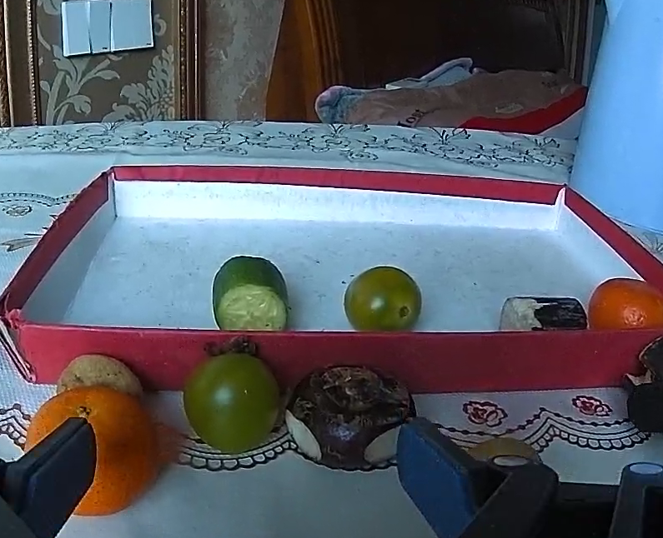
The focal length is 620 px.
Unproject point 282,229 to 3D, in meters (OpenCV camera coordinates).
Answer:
(-0.031, -0.025, 0.391)

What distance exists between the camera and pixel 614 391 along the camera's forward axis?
10.39 inches

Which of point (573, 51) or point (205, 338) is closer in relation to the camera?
point (205, 338)

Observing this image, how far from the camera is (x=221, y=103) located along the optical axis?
1254 mm

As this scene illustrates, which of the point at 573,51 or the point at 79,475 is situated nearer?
the point at 79,475

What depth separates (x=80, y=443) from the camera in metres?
0.12

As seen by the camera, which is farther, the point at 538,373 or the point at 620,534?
the point at 538,373

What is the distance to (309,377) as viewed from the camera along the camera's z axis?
0.736 ft

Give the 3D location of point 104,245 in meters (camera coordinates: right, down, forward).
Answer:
(-0.133, -0.014, 0.353)

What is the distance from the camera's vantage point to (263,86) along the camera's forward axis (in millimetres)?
1331

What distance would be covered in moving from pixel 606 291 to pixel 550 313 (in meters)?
0.06

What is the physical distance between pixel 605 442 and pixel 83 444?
0.20 m

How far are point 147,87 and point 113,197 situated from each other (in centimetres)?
73.2

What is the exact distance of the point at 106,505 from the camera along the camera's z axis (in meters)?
0.17

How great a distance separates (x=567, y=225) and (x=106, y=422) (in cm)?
34.6

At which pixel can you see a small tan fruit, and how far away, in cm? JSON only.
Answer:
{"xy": [98, 375], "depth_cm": 20.6}

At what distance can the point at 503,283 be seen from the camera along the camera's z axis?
1.145ft

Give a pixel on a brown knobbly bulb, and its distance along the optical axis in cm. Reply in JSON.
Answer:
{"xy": [349, 414], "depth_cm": 20.6}

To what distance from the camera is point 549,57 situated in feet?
8.10
